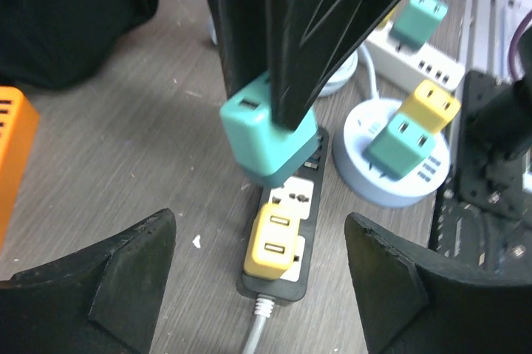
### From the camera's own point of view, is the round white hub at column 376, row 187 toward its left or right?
Right

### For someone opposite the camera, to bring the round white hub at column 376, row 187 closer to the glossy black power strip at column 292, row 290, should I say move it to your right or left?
Right

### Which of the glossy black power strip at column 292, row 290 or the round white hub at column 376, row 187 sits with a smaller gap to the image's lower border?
The glossy black power strip

